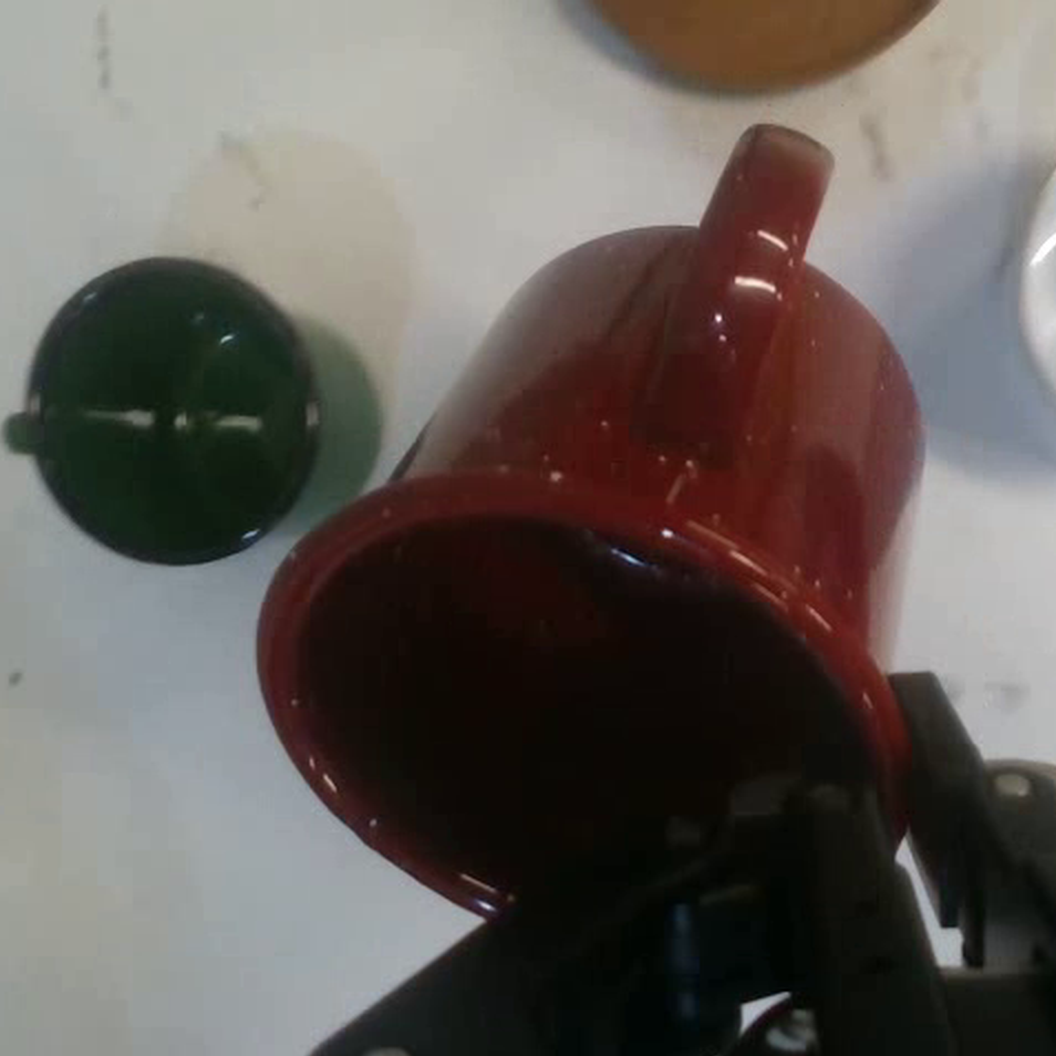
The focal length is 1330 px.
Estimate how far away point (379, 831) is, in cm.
19.8
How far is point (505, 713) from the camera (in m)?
0.227
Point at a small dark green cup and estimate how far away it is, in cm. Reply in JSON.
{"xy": [176, 410], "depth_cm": 43.5}
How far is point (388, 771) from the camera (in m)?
0.204
